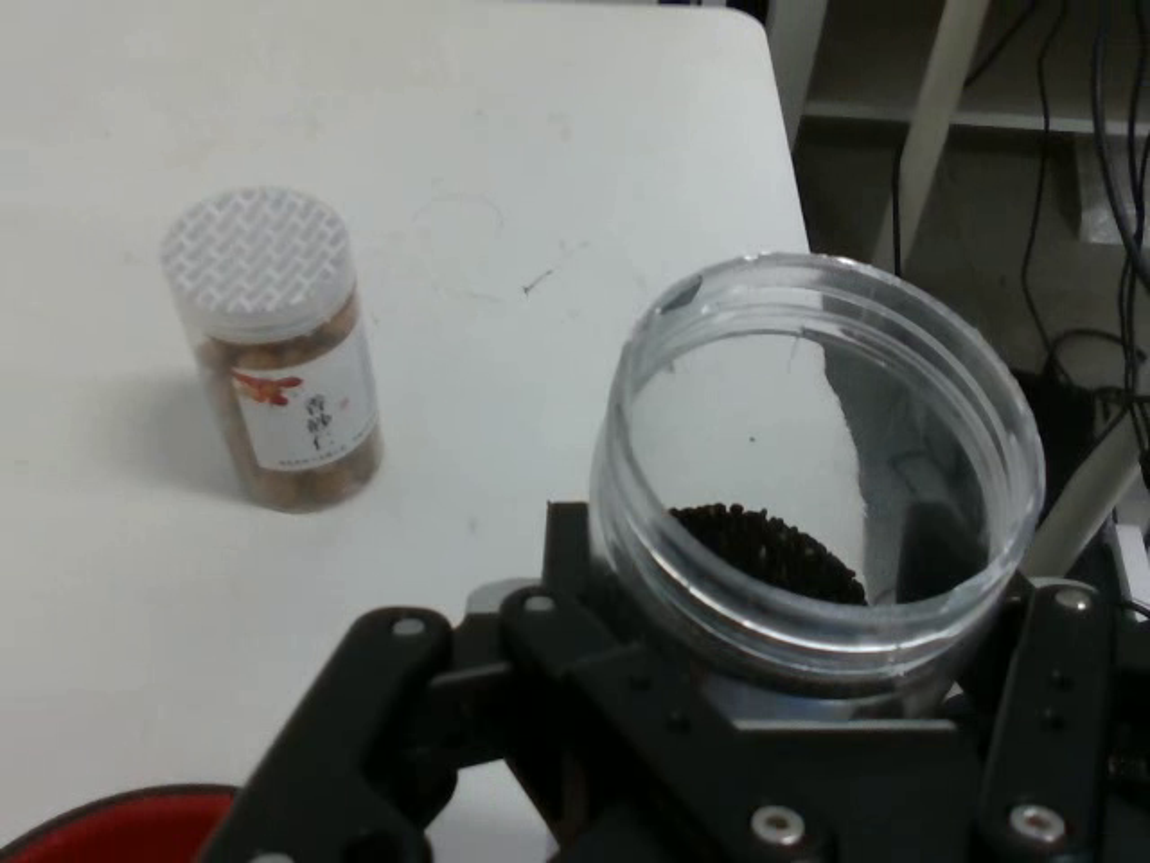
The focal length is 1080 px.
From this vantage point, how far off is the white lid? Roughly is fine. Tell me briefly.
Answer: Somewhere near 15 in.
Let me know whether the white lid exceeds 5.6 in in width.
Answer: no
Depth of the red bowl from the viewer? Roughly is fine. Tell me briefly.
Answer: Maybe 13 in.
how far is the red bowl near <153, 826> from the white lid near <257, 259> in real life
Roughly is fine. Answer in a sentence.
Answer: My estimate is 7 in.
